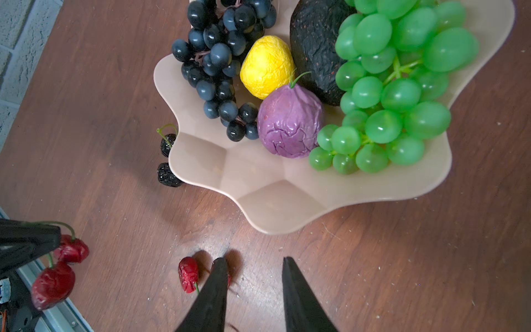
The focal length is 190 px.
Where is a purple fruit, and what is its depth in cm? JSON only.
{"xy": [289, 123], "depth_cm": 14.3}
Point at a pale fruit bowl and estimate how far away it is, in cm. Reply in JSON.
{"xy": [281, 207], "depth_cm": 14.0}
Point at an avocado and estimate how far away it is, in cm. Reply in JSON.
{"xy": [314, 48], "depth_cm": 14.7}
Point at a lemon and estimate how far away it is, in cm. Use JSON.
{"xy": [267, 65], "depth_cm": 16.3}
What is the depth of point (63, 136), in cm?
35.0
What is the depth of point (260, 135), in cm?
16.6
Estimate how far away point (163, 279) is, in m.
0.231
